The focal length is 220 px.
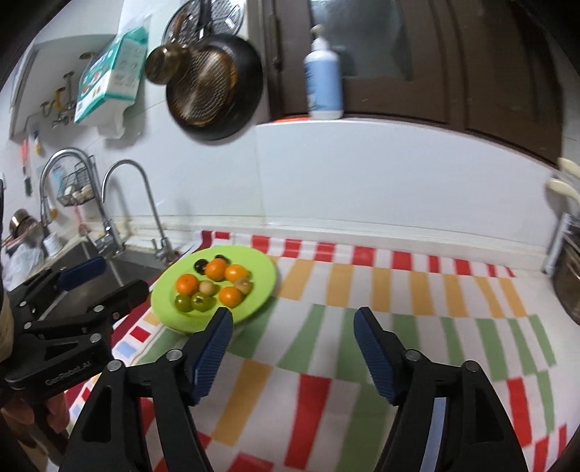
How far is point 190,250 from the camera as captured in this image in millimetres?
484

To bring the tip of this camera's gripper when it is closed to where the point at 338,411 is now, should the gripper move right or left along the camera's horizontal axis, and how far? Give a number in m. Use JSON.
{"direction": "right", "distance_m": 0.044}

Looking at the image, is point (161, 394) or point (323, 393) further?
point (323, 393)

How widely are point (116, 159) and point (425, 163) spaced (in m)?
0.79

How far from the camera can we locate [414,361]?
0.07 m

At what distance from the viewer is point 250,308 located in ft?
0.98

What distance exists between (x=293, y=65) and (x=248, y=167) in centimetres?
23.5

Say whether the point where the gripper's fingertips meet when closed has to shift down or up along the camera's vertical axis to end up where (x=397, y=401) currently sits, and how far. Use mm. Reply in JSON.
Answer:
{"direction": "down", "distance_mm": 17}

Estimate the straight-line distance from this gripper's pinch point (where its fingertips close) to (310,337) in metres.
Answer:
0.16

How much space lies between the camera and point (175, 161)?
0.44 m

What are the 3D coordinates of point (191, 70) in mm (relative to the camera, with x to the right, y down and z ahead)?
(-184, -324, 275)

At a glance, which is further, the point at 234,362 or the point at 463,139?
the point at 463,139

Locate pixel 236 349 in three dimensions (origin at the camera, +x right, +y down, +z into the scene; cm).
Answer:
(-7.2, 12.6, 25.7)

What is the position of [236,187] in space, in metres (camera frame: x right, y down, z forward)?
(-0.117, -0.127, 0.438)

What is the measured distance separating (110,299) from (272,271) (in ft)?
0.90

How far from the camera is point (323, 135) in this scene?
0.34 m

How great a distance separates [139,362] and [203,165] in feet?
1.29

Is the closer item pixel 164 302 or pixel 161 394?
pixel 161 394

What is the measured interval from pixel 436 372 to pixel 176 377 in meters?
0.10

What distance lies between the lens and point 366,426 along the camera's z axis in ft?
0.53

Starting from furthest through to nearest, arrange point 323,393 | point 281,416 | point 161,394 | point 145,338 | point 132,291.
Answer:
point 145,338
point 323,393
point 281,416
point 132,291
point 161,394

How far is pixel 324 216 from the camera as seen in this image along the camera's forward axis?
42.1cm

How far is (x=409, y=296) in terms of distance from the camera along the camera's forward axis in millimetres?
314

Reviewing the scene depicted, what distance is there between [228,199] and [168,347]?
320mm

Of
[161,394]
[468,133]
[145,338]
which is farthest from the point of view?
[468,133]

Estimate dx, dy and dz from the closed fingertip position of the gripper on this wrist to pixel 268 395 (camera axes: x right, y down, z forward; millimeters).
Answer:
(-28, 120, 73)

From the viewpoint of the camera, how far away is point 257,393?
0.20 m
